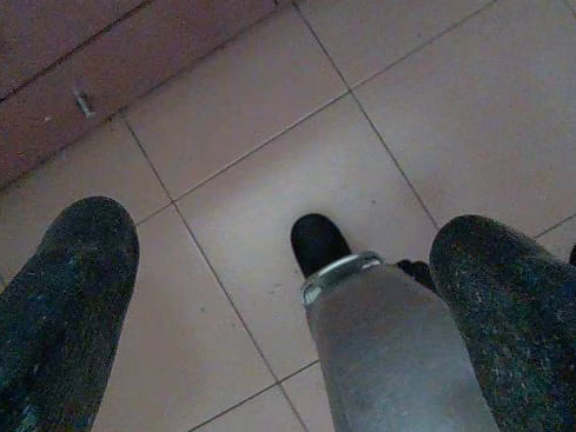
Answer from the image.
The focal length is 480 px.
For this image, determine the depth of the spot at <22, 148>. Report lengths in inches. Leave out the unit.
23.4
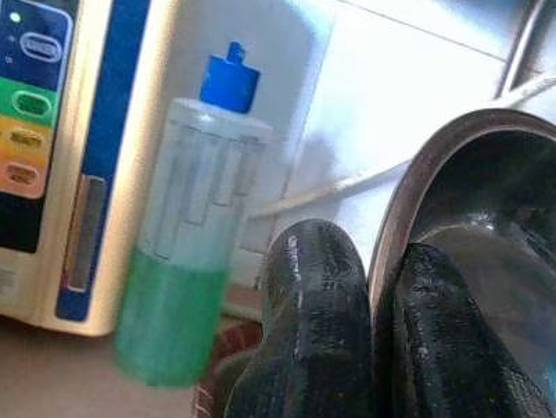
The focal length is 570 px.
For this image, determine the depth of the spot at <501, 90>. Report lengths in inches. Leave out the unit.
19.2
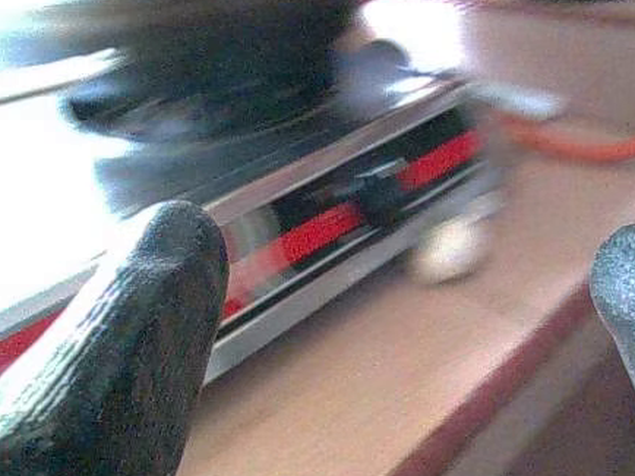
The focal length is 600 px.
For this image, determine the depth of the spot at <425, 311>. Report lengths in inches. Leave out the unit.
14.2
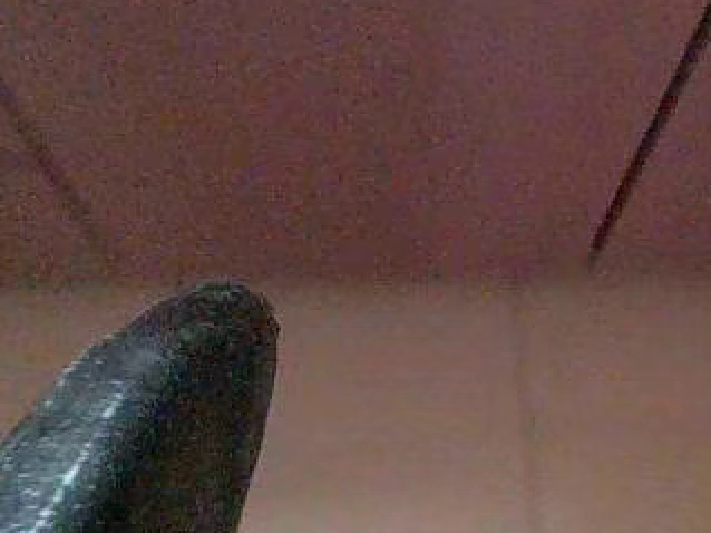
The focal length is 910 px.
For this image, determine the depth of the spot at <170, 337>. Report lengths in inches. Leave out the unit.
3.2
